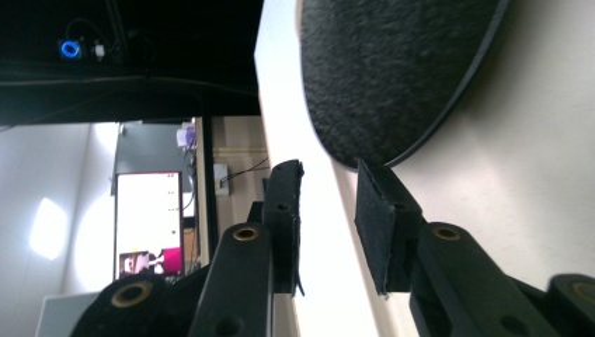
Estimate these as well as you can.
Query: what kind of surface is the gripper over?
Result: a smooth, pale tabletop
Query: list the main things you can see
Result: black gripper fingers, dark rounded textured object, pale tabletop, lit screen, ceiling light
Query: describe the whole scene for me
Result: Two black gripper fingers reach in over a pale tabletop, with a dark, textured, rounded object just beyond them. The view is turned sideways, and the room behind shows a lit screen with a mostly white display and a bright light. A dark area with a small blue glow is in the upper left.
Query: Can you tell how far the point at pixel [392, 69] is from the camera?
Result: Close to 0.178 m.
